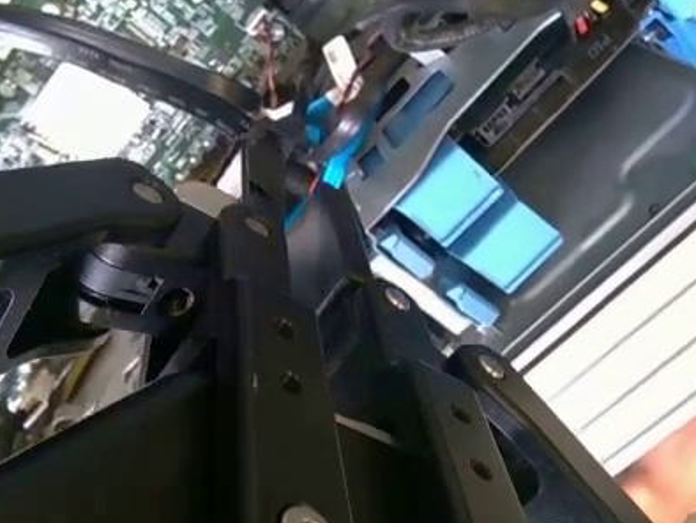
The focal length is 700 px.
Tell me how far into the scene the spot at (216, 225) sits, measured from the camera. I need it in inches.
4.5 in

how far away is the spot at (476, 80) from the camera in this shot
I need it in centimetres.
22.1 cm

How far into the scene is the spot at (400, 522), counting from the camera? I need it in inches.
3.2 in

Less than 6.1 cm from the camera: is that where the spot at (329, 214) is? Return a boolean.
false

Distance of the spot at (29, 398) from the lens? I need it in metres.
0.376 m

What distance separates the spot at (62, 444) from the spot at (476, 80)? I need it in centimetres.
18.4 cm

